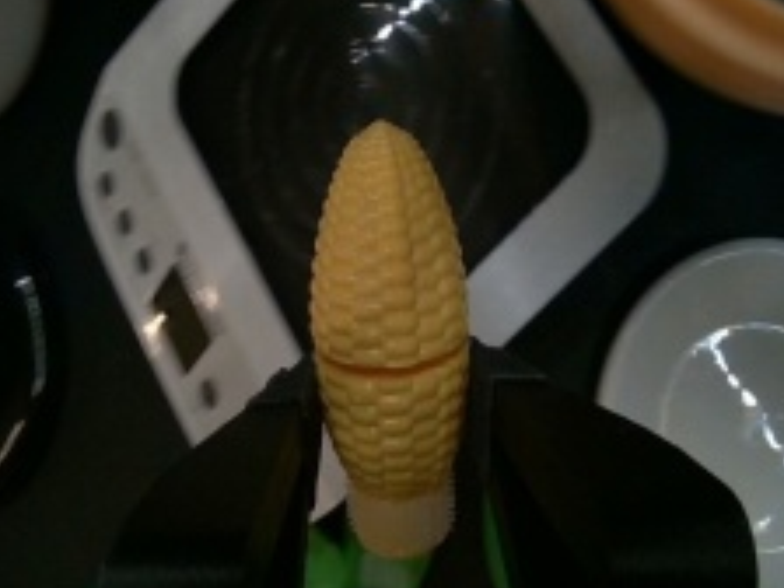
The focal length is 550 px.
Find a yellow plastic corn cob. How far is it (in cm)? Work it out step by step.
Pixel: (383, 309)
Opposite edges: (313, 344), (467, 344)
Apparent size = 467 - 313 = 154 px
True size: about 3.5 cm
Distance from the camera = focal length * true size / apparent size = 550 * 3.5 / 154 = 12.5 cm
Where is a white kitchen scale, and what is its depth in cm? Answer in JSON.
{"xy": [509, 85], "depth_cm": 21.8}
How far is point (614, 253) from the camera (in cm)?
20.8
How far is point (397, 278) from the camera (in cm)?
11.5
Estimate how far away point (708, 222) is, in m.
0.202
